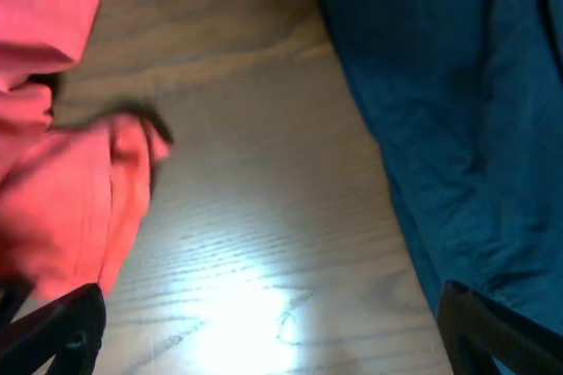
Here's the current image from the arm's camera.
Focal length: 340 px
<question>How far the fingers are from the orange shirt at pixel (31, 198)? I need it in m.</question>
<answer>0.243</answer>
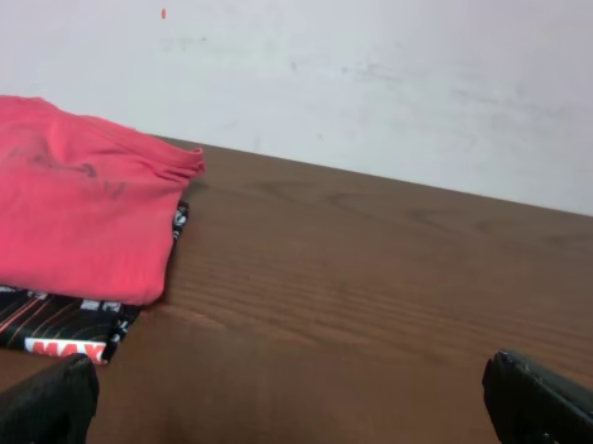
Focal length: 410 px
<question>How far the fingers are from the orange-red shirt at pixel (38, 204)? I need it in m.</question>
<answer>0.288</answer>
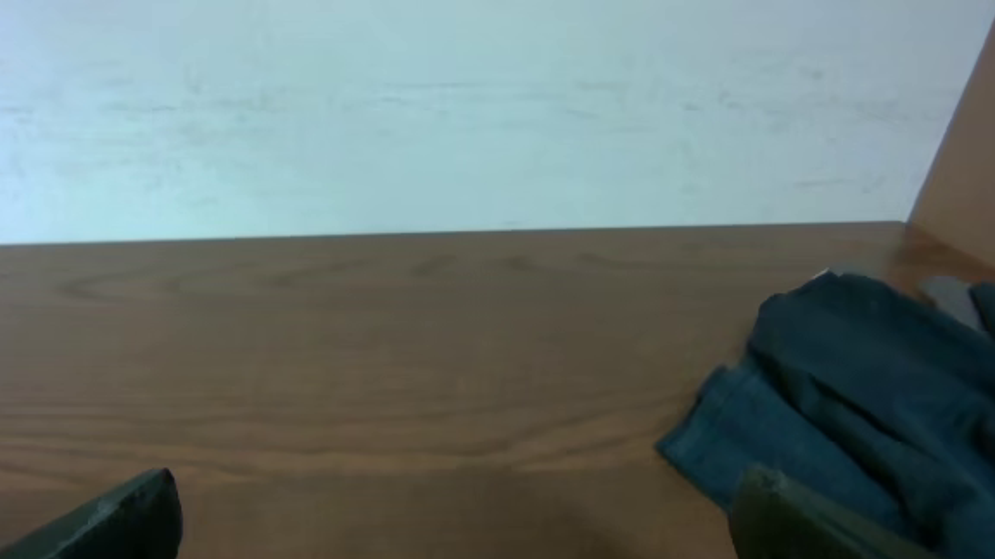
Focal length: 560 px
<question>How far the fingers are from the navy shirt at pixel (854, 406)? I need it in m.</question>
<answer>0.296</answer>
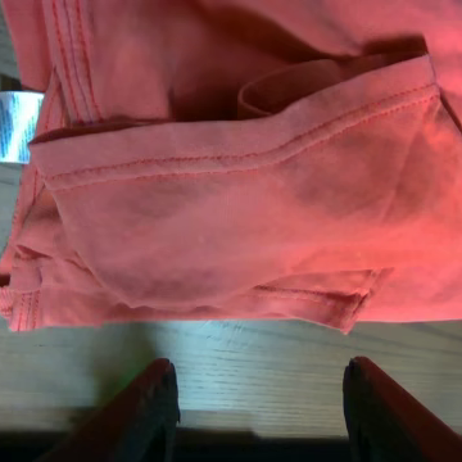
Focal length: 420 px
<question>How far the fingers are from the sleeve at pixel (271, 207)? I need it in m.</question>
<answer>0.099</answer>
